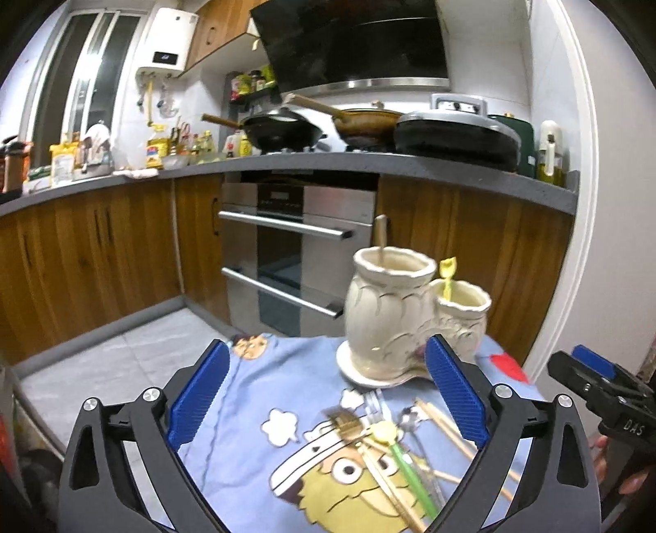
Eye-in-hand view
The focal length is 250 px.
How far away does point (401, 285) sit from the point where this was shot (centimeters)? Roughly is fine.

22 cm

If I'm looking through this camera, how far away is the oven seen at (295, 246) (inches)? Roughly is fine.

28 in

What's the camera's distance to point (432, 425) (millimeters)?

219 mm

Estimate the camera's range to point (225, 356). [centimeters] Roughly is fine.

10 cm

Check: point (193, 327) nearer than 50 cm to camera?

nope

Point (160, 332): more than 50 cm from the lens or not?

yep

